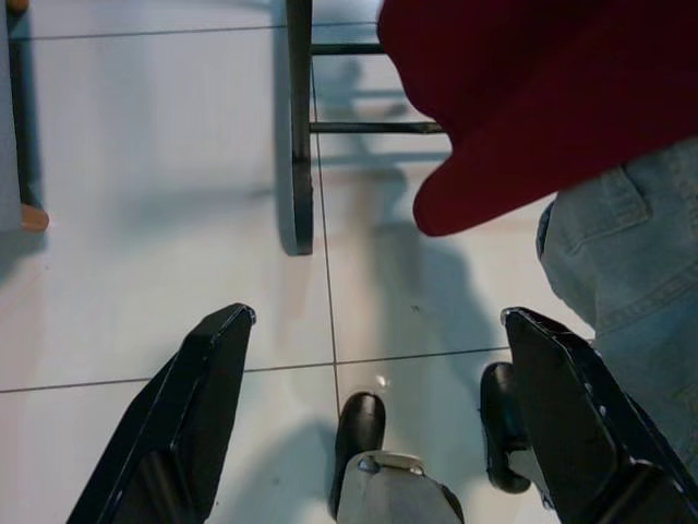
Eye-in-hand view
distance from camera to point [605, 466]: 7.0 centimetres
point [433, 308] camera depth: 68.0 centimetres
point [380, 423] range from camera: 63.7 centimetres
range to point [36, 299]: 64.3 centimetres
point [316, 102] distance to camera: 71.6 centimetres
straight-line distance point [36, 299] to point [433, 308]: 59.1 centimetres
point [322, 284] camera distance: 67.5 centimetres
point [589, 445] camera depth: 7.5 centimetres
